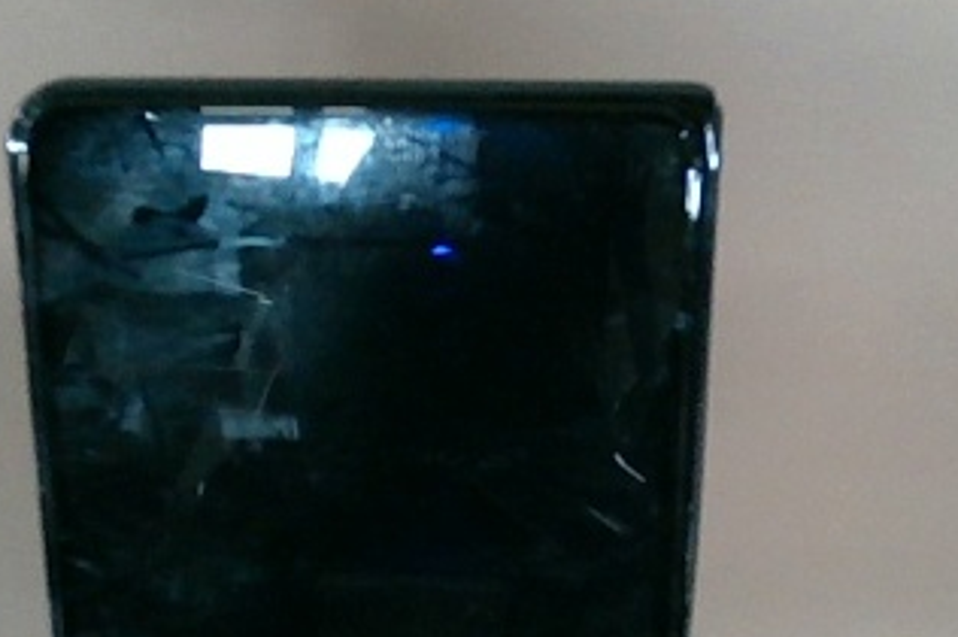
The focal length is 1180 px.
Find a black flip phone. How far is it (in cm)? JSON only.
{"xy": [368, 335], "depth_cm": 11.9}
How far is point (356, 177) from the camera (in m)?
0.115
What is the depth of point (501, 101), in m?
0.113
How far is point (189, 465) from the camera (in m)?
0.123
